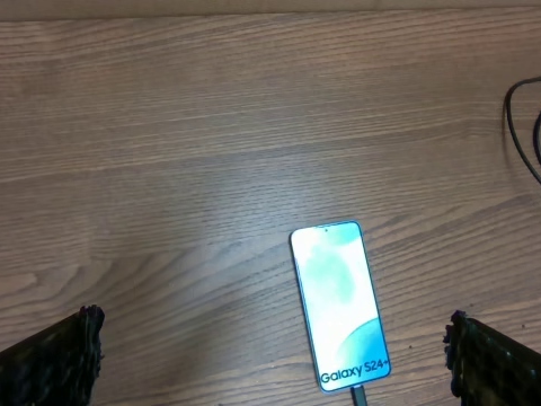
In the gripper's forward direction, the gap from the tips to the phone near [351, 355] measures 0.183 metres.
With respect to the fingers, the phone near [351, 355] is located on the right.
